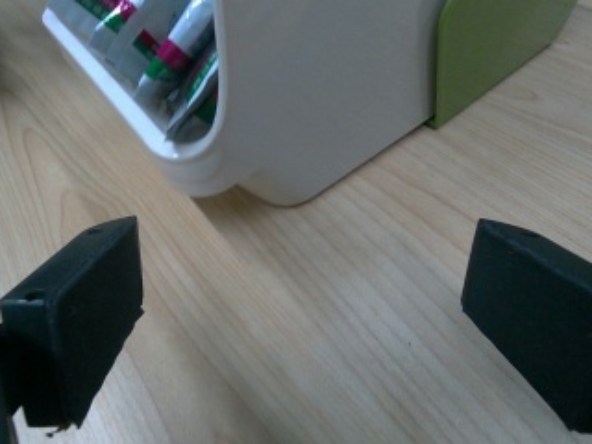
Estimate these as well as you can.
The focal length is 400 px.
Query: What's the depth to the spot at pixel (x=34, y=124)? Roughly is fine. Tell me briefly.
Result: Measured from the camera, the spot at pixel (x=34, y=124) is 207 millimeters away.
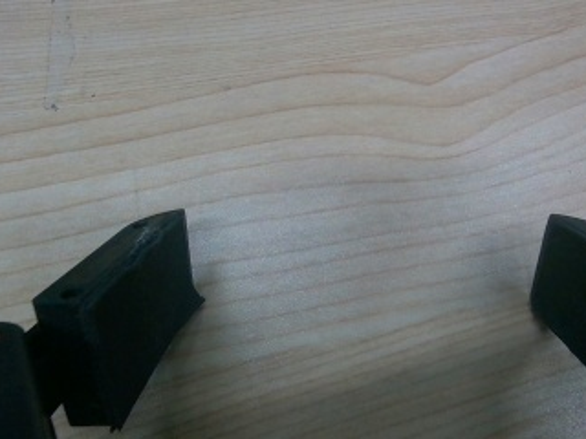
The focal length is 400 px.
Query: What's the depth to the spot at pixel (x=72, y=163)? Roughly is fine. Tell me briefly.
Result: Measured from the camera, the spot at pixel (x=72, y=163) is 123 millimeters away.
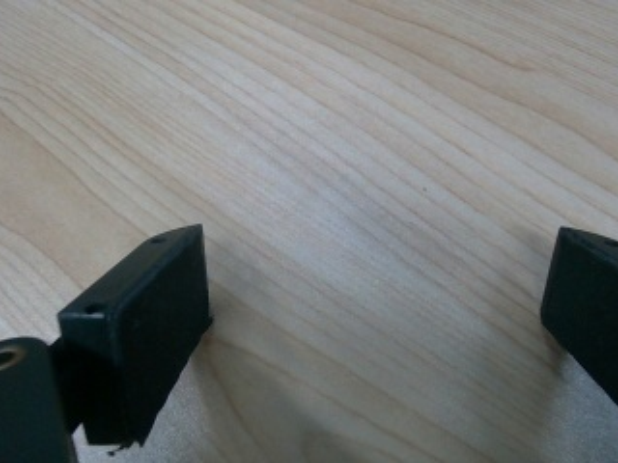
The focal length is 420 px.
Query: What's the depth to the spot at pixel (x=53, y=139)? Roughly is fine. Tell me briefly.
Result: Measured from the camera, the spot at pixel (x=53, y=139) is 131 millimeters away.
